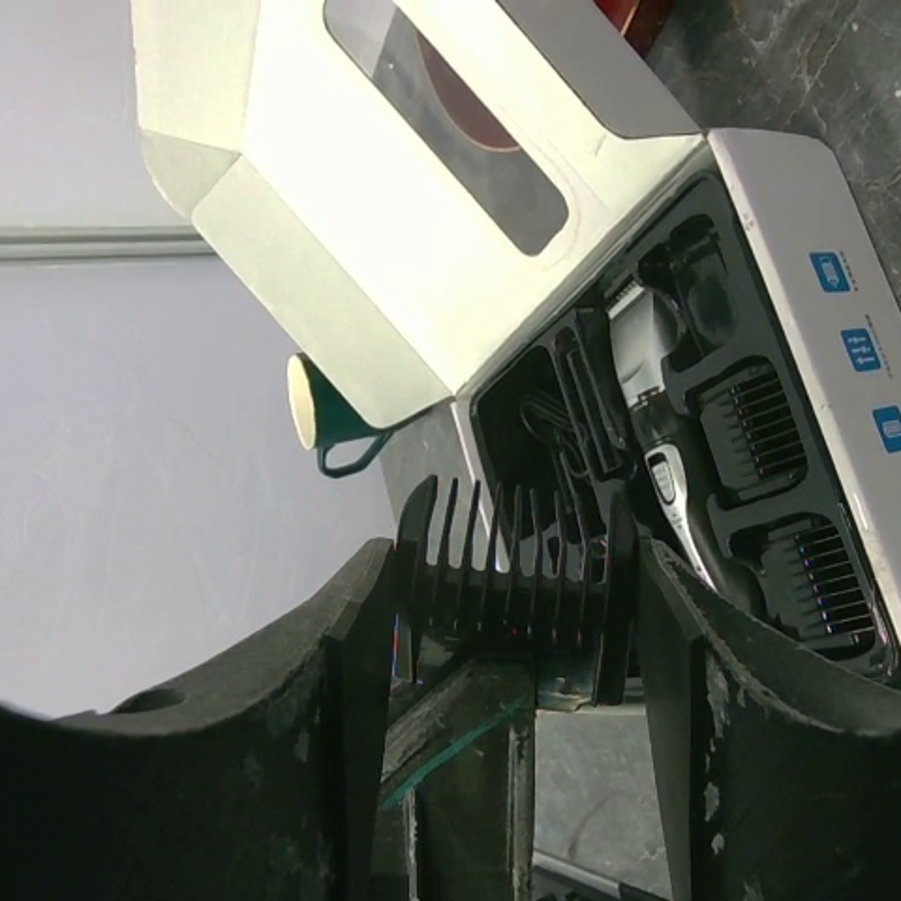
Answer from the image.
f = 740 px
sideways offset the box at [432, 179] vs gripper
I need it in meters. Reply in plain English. Centering the tool tip on the box at [432, 179] calls for a sideways translation of 0.045 meters to the left.
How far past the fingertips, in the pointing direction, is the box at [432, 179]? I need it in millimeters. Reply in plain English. The box at [432, 179] lies ahead of the gripper tips, along the gripper axis, by 261 millimeters.
